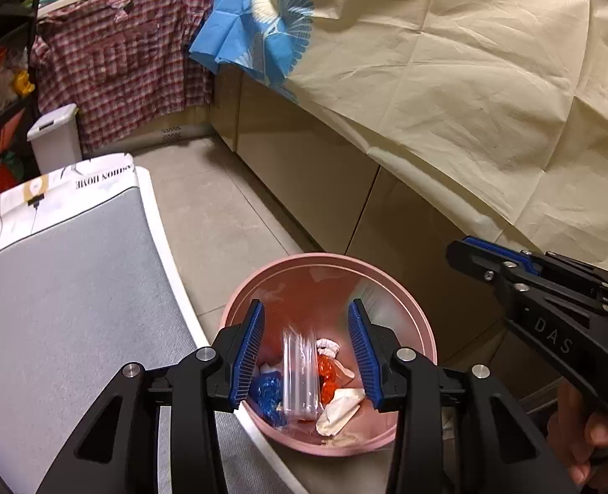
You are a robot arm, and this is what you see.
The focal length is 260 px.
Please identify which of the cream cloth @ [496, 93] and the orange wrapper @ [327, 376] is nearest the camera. The cream cloth
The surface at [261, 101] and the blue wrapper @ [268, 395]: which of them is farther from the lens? The surface at [261, 101]
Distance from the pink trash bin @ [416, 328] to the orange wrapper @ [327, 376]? 19.2 centimeters
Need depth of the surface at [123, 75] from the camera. 65.5 centimeters
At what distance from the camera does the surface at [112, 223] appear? 25.7 centimeters
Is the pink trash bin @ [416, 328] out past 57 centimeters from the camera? No
